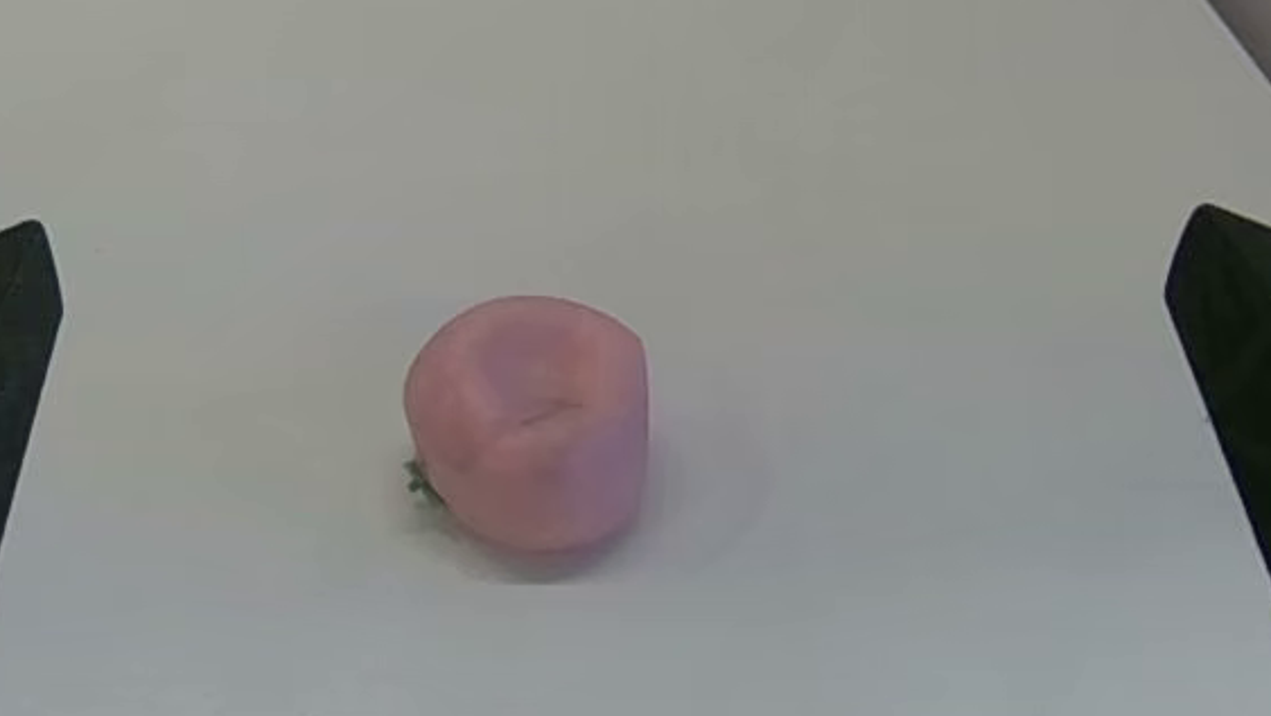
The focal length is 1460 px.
- At what distance from the camera does the pink toy peach appear, in cm? No need to be exact.
- About 34 centimeters.
- Width of the pink toy peach please. Report lengths in cm. No need to be exact.
- About 6 centimeters.
